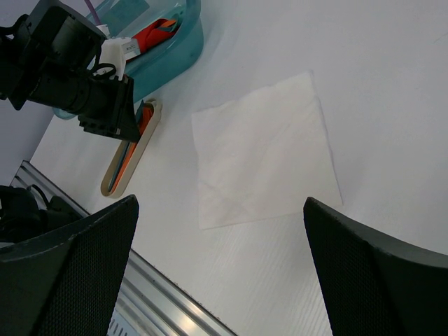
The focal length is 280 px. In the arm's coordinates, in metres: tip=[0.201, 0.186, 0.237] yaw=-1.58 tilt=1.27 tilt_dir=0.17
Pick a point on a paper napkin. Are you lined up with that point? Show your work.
Paper napkin: at (266, 157)
Spot straight below the gripper: (309, 237)
Gap right in the picture ≈ -0.049 m
Gap up in the picture ≈ 0.111 m
Picture right, in the arm's axes = (cos(yaw), sin(yaw)) = (cos(-1.58), sin(-1.58)) = (-0.009, -1.000)
Picture up, in the arm's axes = (-sin(yaw), cos(yaw)) = (1.000, -0.009)
Move = gap right × picture right + gap up × picture up = -0.049 × (-0.009, -1.000) + 0.111 × (1.000, -0.009) = (0.111, 0.048) m
Target = tip + move = (0.201, 0.186) + (0.111, 0.048) = (0.312, 0.234) m
Length of the move = √(0.111² + 0.048²) = 0.121 m
Lined up (within 0.02 m)? 0.121 ≥ 0.02, so no
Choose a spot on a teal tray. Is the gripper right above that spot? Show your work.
Teal tray: at (178, 52)
Spot straight below the gripper: (309, 237)
Gap right in the picture ≈ -0.176 m
Gap up in the picture ≈ 0.306 m
Picture right, in the arm's axes = (cos(yaw), sin(yaw)) = (cos(-1.58), sin(-1.58)) = (-0.009, -1.000)
Picture up, in the arm's axes = (-sin(yaw), cos(yaw)) = (1.000, -0.009)
Move = gap right × picture right + gap up × picture up = -0.176 × (-0.009, -1.000) + 0.306 × (1.000, -0.009) = (0.308, 0.173) m
Target = tip + move = (0.201, 0.186) + (0.308, 0.173) = (0.509, 0.359) m
Length of the move = √(0.308² + 0.173²) = 0.353 m
Lined up (within 0.02 m)? 0.353 ≥ 0.02, so no
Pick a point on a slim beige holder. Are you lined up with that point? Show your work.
Slim beige holder: at (118, 180)
Spot straight below the gripper: (309, 237)
Gap right in the picture ≈ -0.331 m
Gap up in the picture ≈ 0.112 m
Picture right, in the arm's axes = (cos(yaw), sin(yaw)) = (cos(-1.58), sin(-1.58)) = (-0.009, -1.000)
Picture up, in the arm's axes = (-sin(yaw), cos(yaw)) = (1.000, -0.009)
Move = gap right × picture right + gap up × picture up = -0.331 × (-0.009, -1.000) + 0.112 × (1.000, -0.009) = (0.115, 0.330) m
Target = tip + move = (0.201, 0.186) + (0.115, 0.330) = (0.316, 0.516) m
Length of the move = √(0.115² + 0.330²) = 0.349 m
Lined up (within 0.02 m)? 0.349 ≥ 0.02, so no
